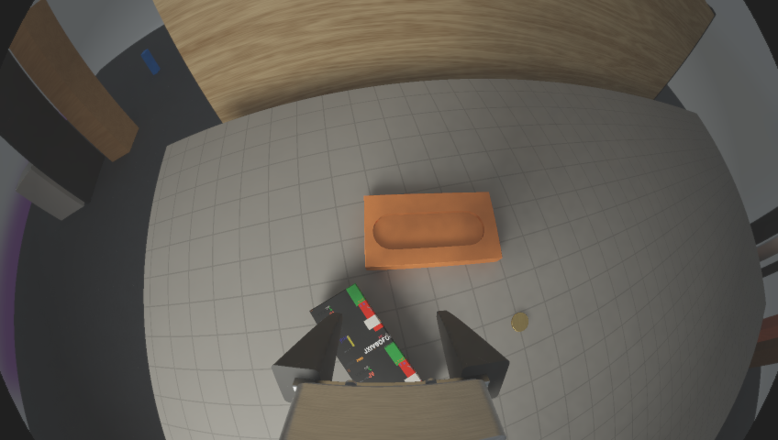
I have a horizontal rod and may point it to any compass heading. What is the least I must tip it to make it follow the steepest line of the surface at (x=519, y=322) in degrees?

0

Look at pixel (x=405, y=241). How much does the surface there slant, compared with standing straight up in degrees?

90

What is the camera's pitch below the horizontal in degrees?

67

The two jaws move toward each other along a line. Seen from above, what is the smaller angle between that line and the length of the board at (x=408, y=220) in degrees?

2

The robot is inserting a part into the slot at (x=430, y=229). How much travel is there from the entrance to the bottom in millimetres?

4

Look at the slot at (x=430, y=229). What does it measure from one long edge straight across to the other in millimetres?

33

